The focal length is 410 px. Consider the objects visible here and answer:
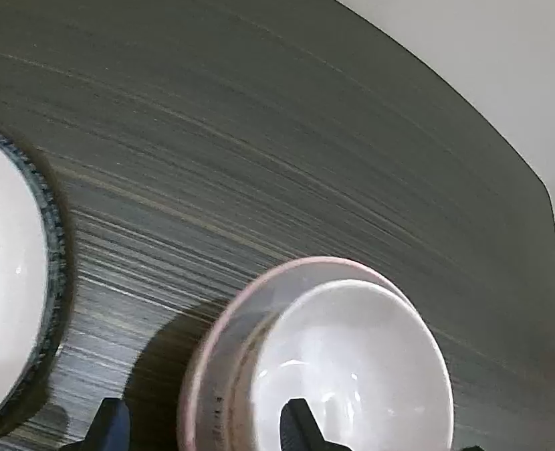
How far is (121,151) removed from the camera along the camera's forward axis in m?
0.259

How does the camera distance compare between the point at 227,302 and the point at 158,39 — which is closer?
the point at 227,302

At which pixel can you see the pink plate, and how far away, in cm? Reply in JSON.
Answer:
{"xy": [208, 377], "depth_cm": 14.4}

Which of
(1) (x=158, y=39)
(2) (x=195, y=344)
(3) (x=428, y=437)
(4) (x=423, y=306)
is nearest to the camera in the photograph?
(3) (x=428, y=437)

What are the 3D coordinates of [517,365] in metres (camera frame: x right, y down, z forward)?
(0.318, 0.159, 0.446)

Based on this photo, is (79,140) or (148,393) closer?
(148,393)

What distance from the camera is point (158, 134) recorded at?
279 millimetres

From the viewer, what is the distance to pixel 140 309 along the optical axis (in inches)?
8.99

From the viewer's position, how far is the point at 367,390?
0.193 meters

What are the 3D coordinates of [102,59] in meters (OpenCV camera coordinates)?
(-0.125, -0.132, 0.278)

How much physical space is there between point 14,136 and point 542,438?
701 millimetres

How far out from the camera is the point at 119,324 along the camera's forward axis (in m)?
0.218

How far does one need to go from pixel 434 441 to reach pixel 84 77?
31.6cm

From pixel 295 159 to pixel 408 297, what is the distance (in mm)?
157

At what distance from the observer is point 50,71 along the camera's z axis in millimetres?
253

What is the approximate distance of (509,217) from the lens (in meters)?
0.538

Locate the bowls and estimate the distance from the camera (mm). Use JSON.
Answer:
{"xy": [349, 384], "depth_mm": 195}

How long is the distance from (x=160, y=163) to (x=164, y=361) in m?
0.132

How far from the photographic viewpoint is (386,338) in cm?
18.9
